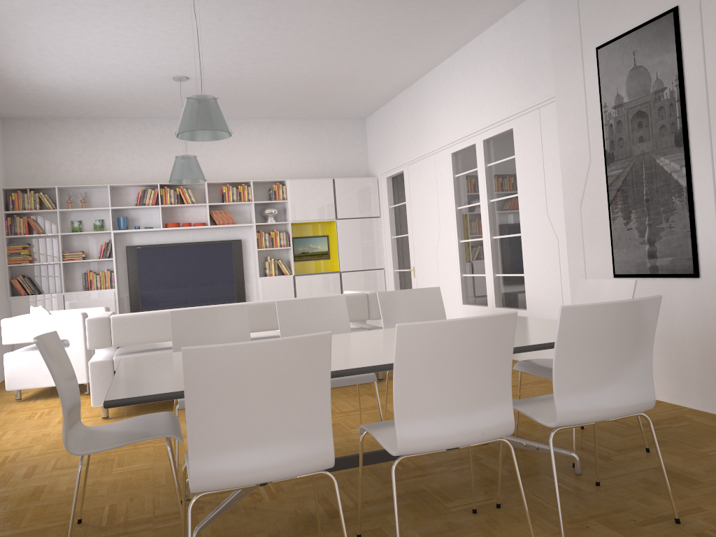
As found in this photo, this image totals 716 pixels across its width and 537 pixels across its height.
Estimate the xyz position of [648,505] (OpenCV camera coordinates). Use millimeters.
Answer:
(1257, 1083, 2682)

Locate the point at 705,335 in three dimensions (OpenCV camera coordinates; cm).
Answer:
(225, 52, 401)

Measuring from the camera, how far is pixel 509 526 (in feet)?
8.46

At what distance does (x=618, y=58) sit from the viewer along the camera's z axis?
4554 mm

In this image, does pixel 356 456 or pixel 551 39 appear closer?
pixel 356 456

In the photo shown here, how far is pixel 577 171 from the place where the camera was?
5.10 meters

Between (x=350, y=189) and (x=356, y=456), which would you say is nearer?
(x=356, y=456)

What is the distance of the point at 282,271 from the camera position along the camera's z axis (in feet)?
31.4

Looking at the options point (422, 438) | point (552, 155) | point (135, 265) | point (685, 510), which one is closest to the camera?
point (422, 438)

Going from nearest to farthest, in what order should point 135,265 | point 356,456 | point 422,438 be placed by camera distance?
1. point 422,438
2. point 356,456
3. point 135,265

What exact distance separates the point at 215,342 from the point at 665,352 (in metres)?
3.08

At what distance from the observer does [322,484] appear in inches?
127

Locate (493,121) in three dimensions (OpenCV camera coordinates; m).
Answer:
(1.43, -1.41, 6.53)

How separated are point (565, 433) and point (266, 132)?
7247 mm

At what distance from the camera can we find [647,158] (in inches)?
171

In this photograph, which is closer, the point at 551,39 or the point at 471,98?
the point at 551,39

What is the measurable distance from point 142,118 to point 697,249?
25.4 feet

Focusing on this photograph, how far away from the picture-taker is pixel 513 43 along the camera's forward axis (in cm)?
612

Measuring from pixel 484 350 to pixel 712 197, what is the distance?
8.34ft

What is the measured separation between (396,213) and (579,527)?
7.49m

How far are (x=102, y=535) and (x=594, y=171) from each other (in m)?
4.16

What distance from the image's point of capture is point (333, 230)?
9890mm

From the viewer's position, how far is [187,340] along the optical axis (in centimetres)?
380
